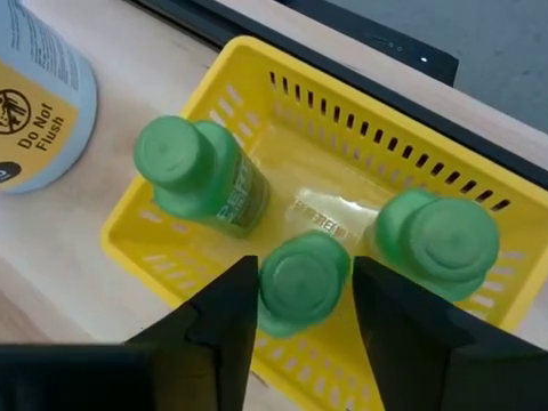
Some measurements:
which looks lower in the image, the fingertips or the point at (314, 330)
In the image, the point at (314, 330) appears lower than the fingertips.
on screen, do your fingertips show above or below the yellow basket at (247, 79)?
The fingertips appear below the yellow basket at (247, 79) in the image.
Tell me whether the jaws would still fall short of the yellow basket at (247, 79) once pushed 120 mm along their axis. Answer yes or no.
no
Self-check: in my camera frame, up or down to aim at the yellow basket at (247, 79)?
Up, in its own frame.
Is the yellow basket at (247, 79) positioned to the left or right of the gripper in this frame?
Left for the yellow basket at (247, 79).
